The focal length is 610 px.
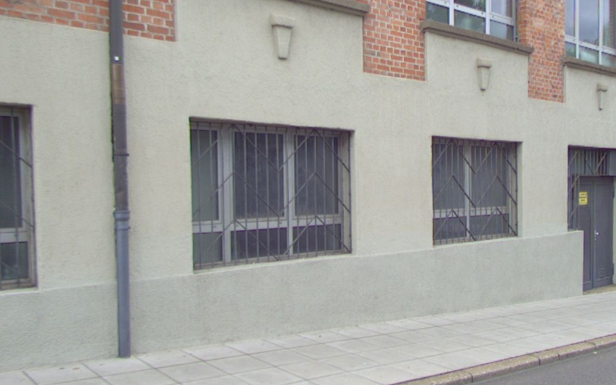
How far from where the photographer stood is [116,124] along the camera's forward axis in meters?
5.98

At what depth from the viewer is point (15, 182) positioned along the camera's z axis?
5758 mm

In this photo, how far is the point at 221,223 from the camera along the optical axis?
23.0 ft

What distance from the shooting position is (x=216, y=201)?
7.10m

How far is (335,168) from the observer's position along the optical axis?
26.7 feet

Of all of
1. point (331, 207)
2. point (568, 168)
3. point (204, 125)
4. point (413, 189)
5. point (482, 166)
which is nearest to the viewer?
point (204, 125)

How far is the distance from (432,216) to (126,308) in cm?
467

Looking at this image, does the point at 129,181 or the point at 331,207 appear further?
the point at 331,207

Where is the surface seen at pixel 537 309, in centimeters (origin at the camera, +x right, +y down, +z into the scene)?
(368, 179, 961)

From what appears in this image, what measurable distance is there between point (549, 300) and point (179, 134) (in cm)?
737

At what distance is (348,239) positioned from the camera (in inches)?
321

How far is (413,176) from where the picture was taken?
8.67 meters

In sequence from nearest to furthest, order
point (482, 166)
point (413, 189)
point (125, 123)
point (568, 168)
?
point (125, 123) → point (413, 189) → point (482, 166) → point (568, 168)

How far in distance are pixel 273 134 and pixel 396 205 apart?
206cm

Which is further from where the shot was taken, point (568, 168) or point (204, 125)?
point (568, 168)

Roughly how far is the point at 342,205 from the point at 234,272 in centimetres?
192

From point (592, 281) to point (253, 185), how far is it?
27.7ft

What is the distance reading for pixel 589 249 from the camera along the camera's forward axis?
40.3 feet

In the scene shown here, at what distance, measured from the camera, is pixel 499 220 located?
10115 mm

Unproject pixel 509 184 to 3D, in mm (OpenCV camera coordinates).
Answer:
(3475, -126, 10446)

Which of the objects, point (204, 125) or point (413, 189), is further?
point (413, 189)

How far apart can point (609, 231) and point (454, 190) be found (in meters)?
5.29

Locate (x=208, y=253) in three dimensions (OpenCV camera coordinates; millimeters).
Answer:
(-1147, 683, 7146)
